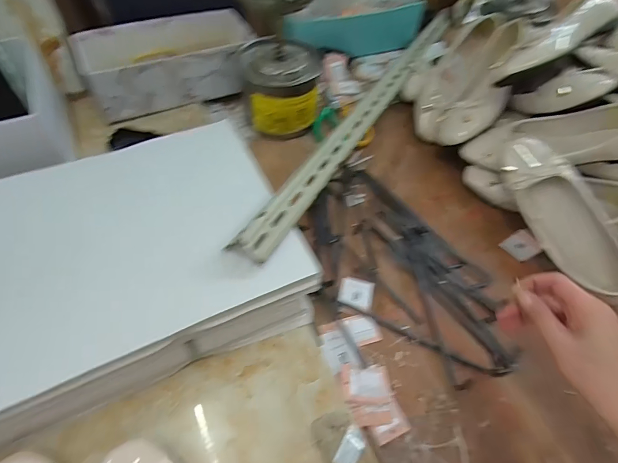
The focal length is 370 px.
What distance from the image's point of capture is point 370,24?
30.36 inches

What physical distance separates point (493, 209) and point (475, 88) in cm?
20.7

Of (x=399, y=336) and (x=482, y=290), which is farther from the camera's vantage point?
(x=482, y=290)

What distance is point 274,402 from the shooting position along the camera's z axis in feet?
1.29

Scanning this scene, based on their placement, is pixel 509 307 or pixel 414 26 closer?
pixel 509 307

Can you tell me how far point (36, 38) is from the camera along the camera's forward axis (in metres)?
0.53

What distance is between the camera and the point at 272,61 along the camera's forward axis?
0.58 meters

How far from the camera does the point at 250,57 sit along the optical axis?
22.54 inches

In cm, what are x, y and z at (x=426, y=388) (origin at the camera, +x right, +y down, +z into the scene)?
(13.1, 17.5, 41.8)

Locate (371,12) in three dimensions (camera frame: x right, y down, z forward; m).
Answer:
(0.126, -0.443, 0.758)

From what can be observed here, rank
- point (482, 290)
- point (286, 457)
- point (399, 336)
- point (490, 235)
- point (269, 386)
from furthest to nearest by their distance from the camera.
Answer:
point (490, 235) → point (482, 290) → point (399, 336) → point (269, 386) → point (286, 457)

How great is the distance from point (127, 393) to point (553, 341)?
414 mm

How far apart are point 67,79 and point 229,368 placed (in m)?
0.52

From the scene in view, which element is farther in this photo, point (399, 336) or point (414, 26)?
point (414, 26)

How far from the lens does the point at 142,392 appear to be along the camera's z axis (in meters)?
0.39

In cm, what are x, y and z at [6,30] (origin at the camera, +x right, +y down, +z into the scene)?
(-43.7, -29.1, 52.8)

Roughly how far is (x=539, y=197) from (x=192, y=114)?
0.55 meters

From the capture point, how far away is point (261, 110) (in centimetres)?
59.6

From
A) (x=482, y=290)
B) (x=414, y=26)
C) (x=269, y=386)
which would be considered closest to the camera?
(x=269, y=386)

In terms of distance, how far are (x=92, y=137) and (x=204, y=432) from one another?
1.731ft

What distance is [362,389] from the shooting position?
16.23 inches

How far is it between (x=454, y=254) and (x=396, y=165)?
0.18 meters

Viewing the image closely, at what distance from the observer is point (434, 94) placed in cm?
66.9
